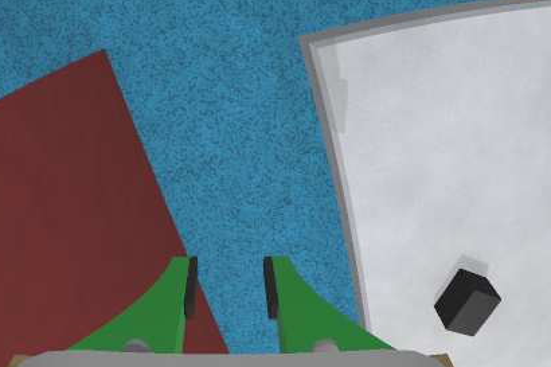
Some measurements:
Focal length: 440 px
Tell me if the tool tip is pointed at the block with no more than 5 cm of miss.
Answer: No
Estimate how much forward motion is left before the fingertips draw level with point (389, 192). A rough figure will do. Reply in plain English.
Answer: Along where the gripper points, the separation between its tips and point (389, 192) is 3 cm.
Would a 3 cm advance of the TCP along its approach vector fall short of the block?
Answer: No
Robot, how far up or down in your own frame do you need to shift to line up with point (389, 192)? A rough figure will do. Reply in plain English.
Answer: For the arm to point straight at point (389, 192), its up/down shift in the gripper's own frame is 1 cm up.
